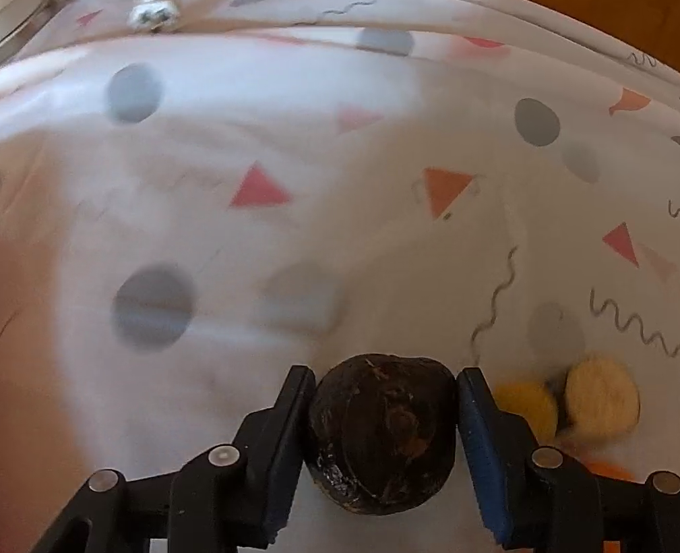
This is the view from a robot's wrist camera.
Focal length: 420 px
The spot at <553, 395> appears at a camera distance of 0.126 m.
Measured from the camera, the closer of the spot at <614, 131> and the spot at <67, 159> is the spot at <67, 159>.
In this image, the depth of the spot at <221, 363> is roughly 0.134 m.
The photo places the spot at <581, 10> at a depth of 0.259 m.
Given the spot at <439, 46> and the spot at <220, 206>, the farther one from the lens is the spot at <439, 46>.
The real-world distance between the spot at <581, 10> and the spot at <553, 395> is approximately 0.331 m.
